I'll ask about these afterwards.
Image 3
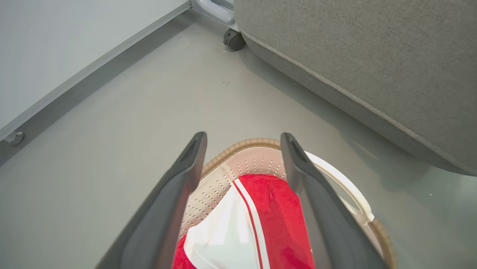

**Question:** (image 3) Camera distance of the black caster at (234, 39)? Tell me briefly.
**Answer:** The camera is 49.2 cm from the black caster at (234, 39).

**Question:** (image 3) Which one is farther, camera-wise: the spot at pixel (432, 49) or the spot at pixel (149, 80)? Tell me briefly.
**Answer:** The spot at pixel (149, 80) is more distant.

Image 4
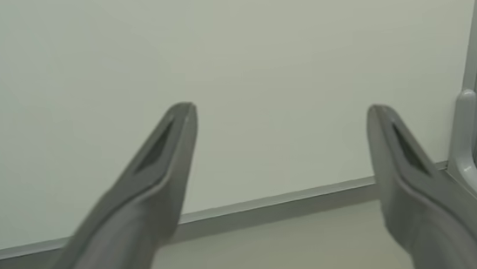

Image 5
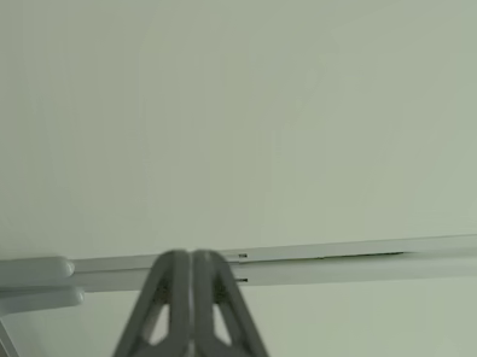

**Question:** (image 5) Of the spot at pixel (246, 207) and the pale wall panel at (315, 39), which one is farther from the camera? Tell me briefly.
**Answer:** My answer is the spot at pixel (246, 207).

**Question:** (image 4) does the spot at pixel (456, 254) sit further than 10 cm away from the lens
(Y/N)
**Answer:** N

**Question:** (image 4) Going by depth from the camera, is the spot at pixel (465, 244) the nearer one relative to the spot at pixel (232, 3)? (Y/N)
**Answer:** Y

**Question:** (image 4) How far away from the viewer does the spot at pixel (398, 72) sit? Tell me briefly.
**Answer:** It's 72.6 cm away.

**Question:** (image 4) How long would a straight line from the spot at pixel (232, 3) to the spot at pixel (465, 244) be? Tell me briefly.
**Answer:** Around 58.7 cm, point to point.

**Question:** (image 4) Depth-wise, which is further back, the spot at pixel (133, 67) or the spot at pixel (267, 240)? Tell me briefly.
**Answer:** Looks like the spot at pixel (267, 240).

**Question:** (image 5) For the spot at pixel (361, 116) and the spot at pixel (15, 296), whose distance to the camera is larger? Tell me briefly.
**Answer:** Probably the spot at pixel (15, 296).

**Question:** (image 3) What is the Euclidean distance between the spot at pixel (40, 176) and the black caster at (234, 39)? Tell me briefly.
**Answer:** 56.4 cm

